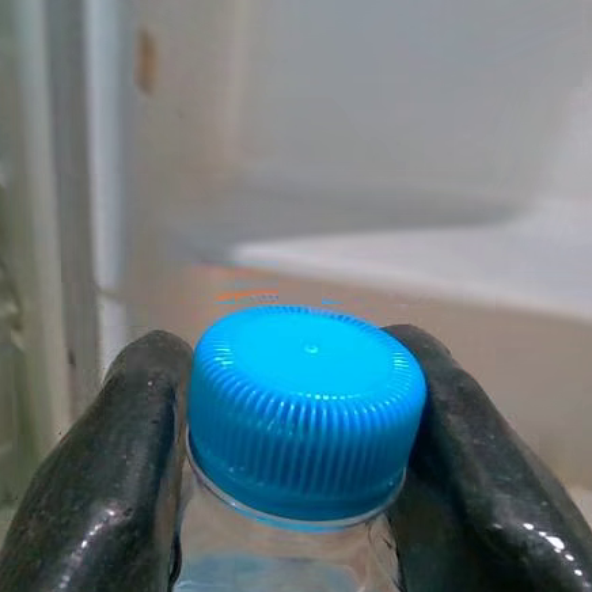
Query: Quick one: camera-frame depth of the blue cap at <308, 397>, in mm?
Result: 63
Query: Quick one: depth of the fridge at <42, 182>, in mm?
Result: 290
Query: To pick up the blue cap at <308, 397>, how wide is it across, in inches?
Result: 1.1
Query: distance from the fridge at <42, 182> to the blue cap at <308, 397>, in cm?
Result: 26.5
